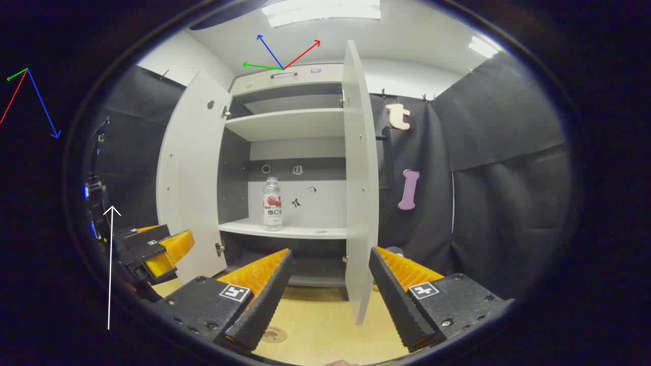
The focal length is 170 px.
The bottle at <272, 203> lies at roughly 531 mm from the camera.
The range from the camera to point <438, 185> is 924 mm.
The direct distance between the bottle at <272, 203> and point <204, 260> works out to 351 mm.
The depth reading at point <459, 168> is 815 mm.
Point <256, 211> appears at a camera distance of 767 mm.
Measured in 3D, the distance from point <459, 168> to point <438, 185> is 209 mm.
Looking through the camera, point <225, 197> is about 569 mm away.
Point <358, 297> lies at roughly 263 mm from the camera.
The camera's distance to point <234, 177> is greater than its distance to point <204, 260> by 251 mm.
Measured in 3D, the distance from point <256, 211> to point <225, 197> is 224 mm.
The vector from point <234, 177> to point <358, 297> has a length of 674 mm.
